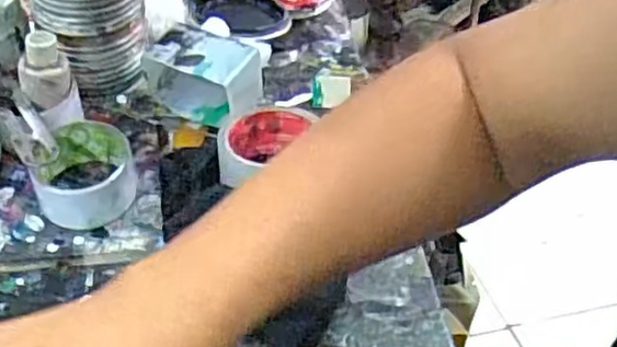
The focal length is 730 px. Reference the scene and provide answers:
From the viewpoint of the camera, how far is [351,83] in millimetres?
735

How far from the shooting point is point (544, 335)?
61.02 inches

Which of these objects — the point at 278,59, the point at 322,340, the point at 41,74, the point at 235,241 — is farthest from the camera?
the point at 278,59

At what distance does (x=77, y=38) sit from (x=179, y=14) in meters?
0.192

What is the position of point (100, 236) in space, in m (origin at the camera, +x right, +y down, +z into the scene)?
(-0.165, 0.051, 0.560)

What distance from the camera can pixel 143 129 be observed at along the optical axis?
645mm

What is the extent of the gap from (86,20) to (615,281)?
1307 mm

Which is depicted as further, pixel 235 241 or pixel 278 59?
pixel 278 59

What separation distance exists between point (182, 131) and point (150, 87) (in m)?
0.051

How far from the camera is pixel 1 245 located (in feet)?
1.804

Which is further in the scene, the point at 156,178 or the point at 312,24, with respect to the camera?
the point at 312,24

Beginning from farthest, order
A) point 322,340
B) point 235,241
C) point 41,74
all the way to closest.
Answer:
point 41,74
point 322,340
point 235,241

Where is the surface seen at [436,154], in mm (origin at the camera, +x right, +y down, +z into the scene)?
(63, -9, 380)

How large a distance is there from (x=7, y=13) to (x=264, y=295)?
1.480 ft

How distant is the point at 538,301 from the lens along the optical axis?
1542 mm

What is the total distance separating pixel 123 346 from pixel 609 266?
1.469 m

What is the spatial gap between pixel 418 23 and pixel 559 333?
38.47 inches

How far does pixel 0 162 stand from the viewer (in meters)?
0.605

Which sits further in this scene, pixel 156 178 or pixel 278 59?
pixel 278 59

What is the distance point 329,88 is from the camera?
0.721 m

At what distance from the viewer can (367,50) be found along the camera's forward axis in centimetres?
214.8

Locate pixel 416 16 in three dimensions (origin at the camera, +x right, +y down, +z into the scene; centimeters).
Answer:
(29.9, -44.6, 213.9)

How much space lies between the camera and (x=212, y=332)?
281 millimetres
